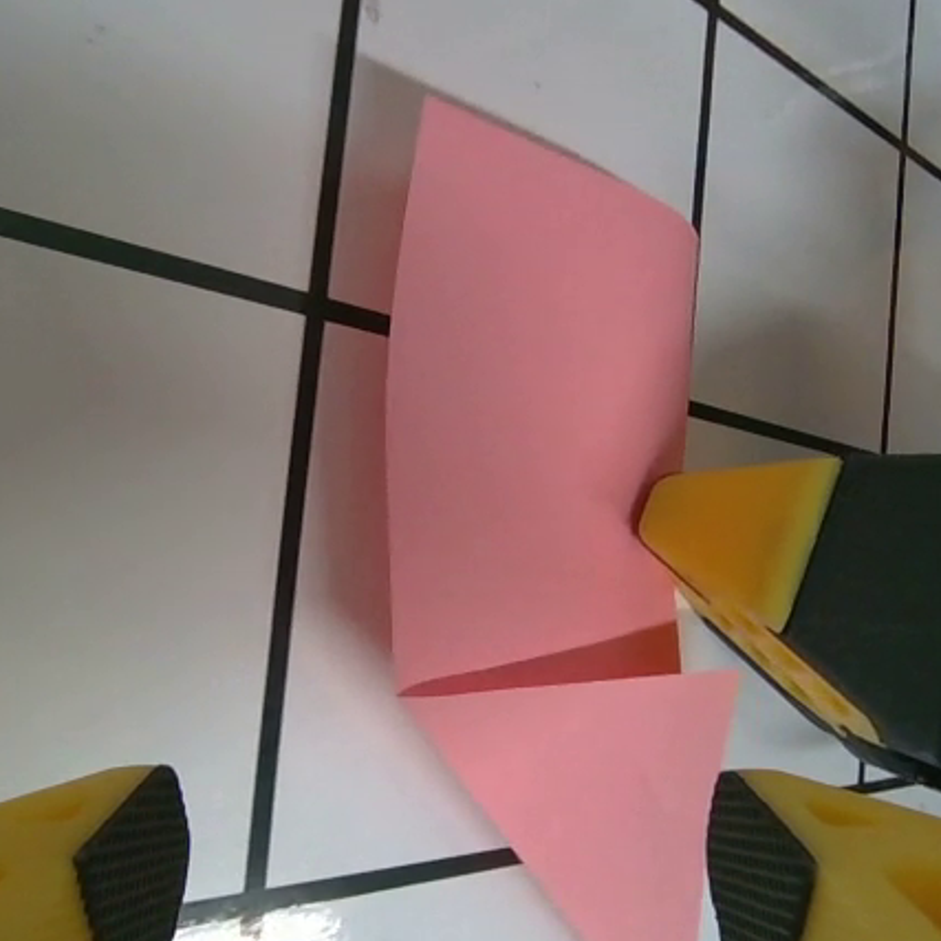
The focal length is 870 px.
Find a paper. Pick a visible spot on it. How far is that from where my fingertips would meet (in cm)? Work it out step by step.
Where the fingertips would meet: at (447, 807), depth ≈ 9.4 cm
Paper: at (543, 285), depth ≈ 17.5 cm
Forward = object depth - fingertip depth = 17.5 - 9.4 = 8.1 cm
Right of the fingertips ≈ 2.0 cm
Down from the fingertips ≈ -7.5 cm
Total distance = √(forward² + right² + down²) = √(8.1² + 2.0² + (-7.5)²) = 11.2 cm
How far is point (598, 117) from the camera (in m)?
0.190
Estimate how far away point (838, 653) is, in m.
0.157
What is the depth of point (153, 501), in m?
0.132
